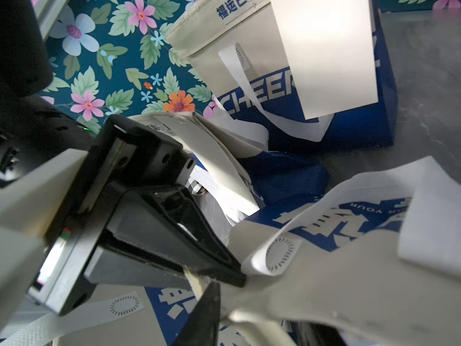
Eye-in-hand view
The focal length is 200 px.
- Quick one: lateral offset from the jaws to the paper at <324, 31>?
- 2.3 inches to the right.
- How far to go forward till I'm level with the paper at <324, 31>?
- About 5.4 inches.
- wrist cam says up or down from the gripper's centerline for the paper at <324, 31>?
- Up in the wrist-cam view.
